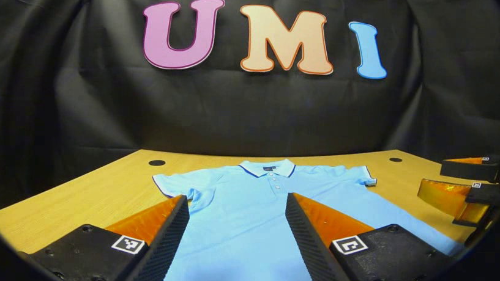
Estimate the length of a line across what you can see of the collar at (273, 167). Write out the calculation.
True size ~ 14.9 cm
Endpoints: (243, 168), (294, 167)
Size in pixels = sqrt((294 - 243)**2 + (168 - 167)**2) = 51 px
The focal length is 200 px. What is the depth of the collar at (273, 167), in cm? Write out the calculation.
Depth = focal length * true size / size in pixels = 200 * 14.9 / 51 = 58.4 cm
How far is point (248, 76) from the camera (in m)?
0.656
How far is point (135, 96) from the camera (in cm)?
64.8
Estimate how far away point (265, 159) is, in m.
0.653
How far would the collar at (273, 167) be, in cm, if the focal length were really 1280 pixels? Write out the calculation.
Depth = focal length * true size / size in pixels = 1280 * 14.9 / 51 = 374.0 cm
